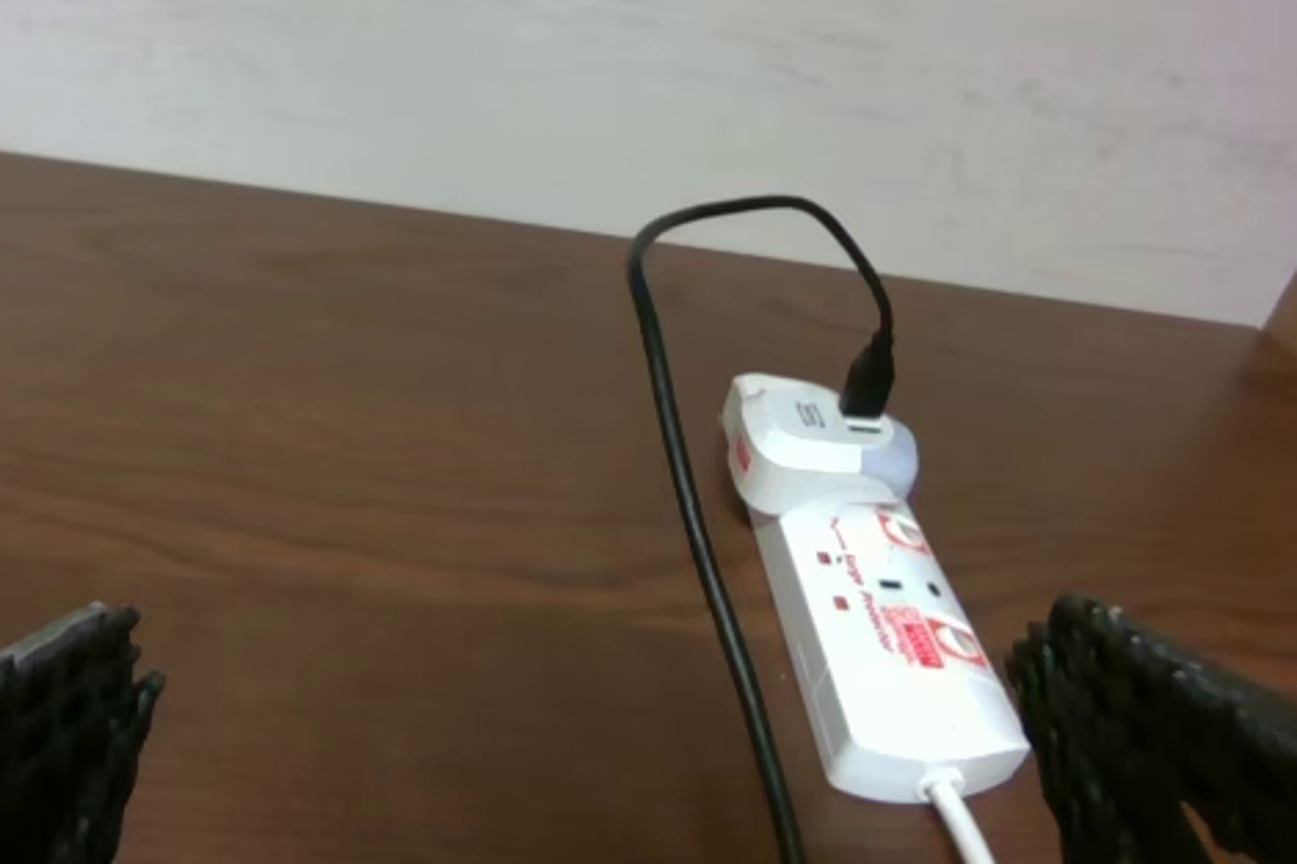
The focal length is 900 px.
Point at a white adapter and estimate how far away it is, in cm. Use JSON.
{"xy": [906, 696], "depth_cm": 28.0}
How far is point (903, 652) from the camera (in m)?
0.294
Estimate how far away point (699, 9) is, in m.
0.554
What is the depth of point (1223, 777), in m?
0.066
